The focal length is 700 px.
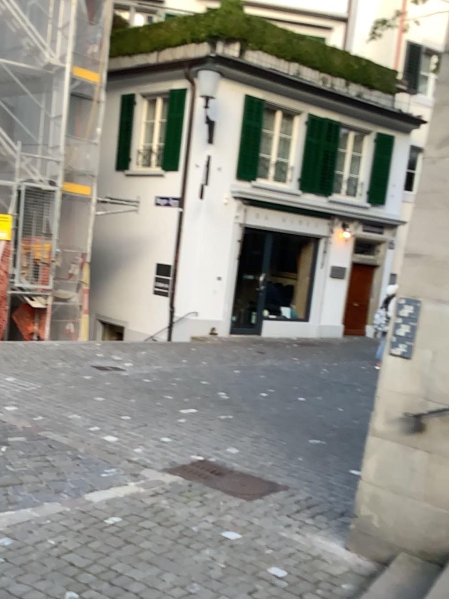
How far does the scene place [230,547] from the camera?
13.8 ft

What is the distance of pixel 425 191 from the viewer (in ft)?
13.7

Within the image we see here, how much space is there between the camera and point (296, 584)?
3.77 m

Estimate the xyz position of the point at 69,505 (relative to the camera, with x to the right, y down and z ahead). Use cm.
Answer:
(-105, 139, 471)

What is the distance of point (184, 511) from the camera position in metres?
4.78

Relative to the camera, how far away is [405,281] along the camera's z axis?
13.7 ft

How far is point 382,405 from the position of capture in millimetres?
4216

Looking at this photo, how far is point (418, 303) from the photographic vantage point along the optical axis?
414 cm

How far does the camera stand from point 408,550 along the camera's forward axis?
4081 mm

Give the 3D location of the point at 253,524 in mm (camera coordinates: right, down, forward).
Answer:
(196, 1512, 4636)

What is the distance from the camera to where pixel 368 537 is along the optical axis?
4.23 meters
